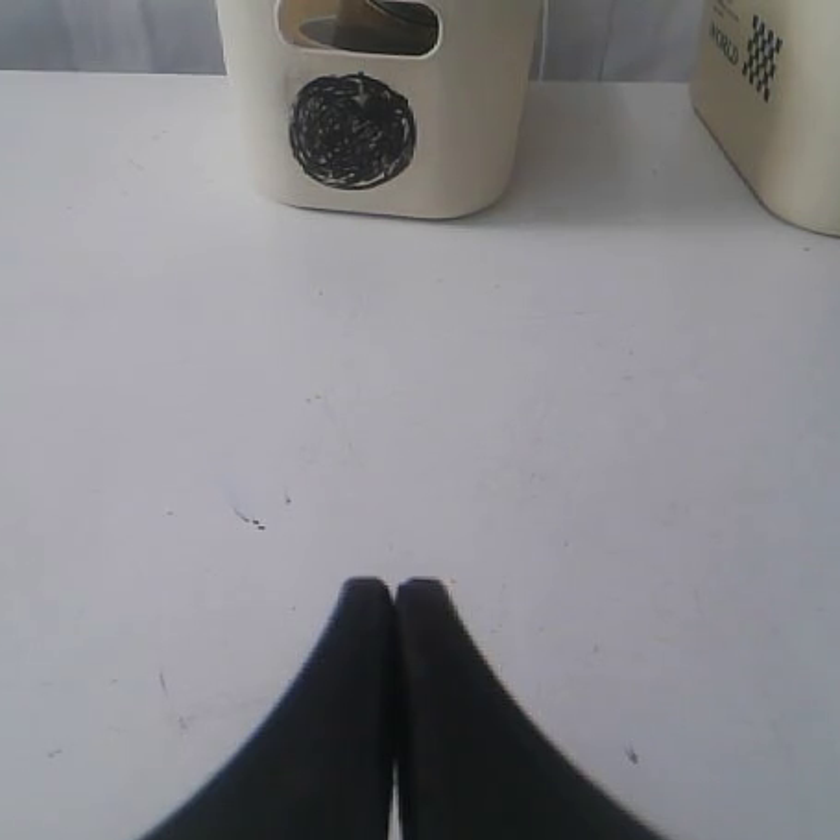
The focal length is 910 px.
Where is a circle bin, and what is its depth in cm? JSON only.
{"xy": [381, 106], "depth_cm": 45.2}
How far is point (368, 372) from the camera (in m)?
0.40
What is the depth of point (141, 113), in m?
0.62
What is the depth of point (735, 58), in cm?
52.7
